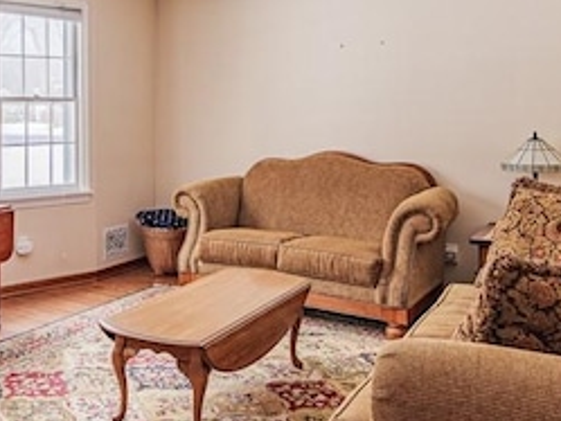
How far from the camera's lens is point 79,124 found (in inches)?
189

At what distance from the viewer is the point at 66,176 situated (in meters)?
4.80

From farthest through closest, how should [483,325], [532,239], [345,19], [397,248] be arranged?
[345,19]
[397,248]
[532,239]
[483,325]

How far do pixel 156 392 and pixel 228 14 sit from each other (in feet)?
10.3

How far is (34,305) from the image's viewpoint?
4.22 m

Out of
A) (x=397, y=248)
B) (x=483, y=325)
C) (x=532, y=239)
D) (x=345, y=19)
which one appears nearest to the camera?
(x=483, y=325)

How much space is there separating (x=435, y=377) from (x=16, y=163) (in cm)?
367

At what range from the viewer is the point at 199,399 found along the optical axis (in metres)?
2.50

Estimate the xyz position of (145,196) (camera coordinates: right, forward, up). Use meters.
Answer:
(-1.11, 5.48, 0.11)

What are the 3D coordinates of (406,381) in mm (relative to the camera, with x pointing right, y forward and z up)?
(224, 1457, -320)

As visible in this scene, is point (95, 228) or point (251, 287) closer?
point (251, 287)

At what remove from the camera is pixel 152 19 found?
536 centimetres

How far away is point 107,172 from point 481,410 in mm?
4034

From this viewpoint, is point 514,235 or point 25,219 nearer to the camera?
point 514,235

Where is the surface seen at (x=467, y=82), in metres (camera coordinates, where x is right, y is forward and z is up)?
(1.12, 4.56, 0.83)

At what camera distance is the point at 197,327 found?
2.62 meters

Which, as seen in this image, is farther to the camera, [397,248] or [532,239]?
[397,248]

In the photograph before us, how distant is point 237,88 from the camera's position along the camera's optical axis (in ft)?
17.1

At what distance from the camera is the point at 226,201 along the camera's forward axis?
4739 mm

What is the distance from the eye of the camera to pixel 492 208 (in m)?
4.59

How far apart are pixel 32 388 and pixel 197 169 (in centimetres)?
277

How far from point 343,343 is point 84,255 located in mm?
2048

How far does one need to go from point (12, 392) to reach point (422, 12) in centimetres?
339
